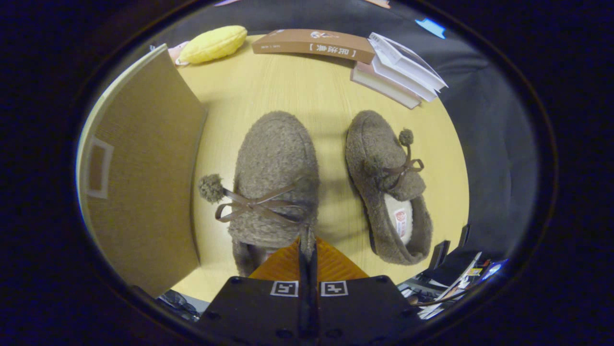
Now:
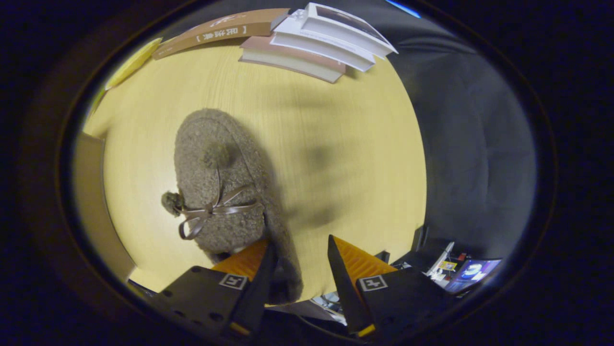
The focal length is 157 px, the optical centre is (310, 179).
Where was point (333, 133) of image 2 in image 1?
[417, 143]
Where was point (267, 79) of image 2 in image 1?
[374, 100]
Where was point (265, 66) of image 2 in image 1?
[368, 89]
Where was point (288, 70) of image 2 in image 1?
[383, 95]
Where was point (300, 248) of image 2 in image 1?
hidden
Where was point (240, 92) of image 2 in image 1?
[360, 105]
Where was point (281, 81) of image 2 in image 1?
[382, 103]
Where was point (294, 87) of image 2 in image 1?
[390, 108]
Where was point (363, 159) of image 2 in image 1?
[434, 163]
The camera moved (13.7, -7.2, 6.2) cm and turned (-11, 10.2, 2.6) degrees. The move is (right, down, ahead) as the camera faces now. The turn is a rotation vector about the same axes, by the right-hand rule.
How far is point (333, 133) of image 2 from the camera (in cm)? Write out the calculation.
Match in image 1: (417, 143)
Lens distortion: too large to triangulate
Estimated depth ~ 21.7 cm
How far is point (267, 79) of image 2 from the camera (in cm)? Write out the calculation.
Match in image 1: (374, 100)
Lens distortion: too large to triangulate
Estimated depth ~ 18.0 cm
